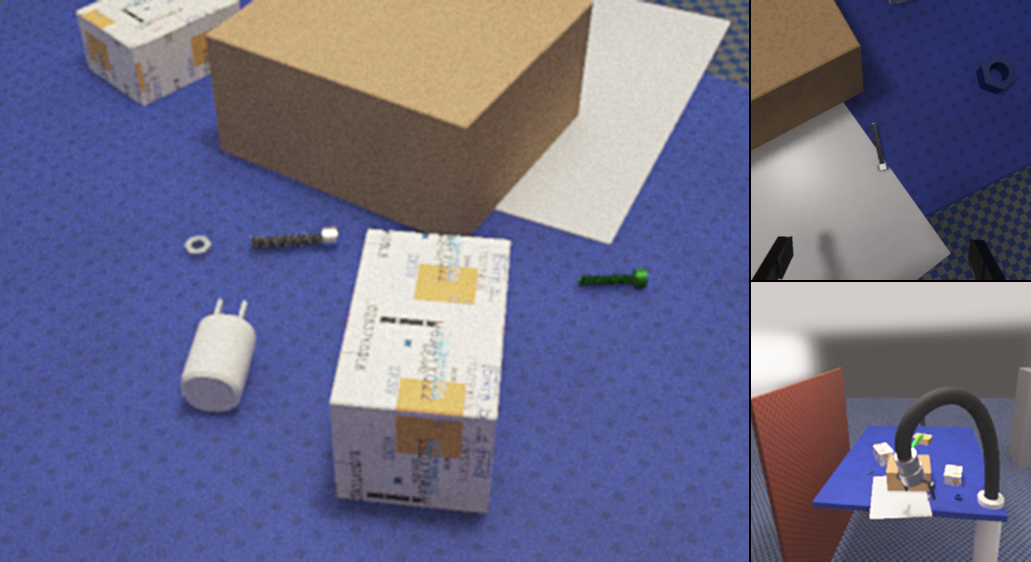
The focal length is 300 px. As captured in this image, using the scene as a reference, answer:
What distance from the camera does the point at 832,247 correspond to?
0.226m

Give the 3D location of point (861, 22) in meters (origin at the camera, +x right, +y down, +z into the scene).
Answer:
(-0.025, -0.099, 0.255)

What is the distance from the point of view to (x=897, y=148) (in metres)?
0.242

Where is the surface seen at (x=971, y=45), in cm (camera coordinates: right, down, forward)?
(6.8, -8.0, 25.9)

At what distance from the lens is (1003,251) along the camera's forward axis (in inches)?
36.85

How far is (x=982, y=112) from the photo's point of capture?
0.251 m

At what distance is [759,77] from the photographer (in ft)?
0.514

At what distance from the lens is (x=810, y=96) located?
192 millimetres

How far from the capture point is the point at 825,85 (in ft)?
0.624

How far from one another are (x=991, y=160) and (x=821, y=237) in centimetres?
14.6

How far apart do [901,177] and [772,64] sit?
0.418 feet

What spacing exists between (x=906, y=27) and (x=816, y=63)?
0.124m

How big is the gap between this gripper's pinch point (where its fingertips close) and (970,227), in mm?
830

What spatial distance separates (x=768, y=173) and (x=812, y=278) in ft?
0.280

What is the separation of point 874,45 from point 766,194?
0.480ft

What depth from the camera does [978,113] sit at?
25.1cm

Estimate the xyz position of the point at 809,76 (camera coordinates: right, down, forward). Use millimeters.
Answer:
(-45, -35, 165)

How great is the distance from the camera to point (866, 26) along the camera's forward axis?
0.837ft

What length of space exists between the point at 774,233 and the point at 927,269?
117mm
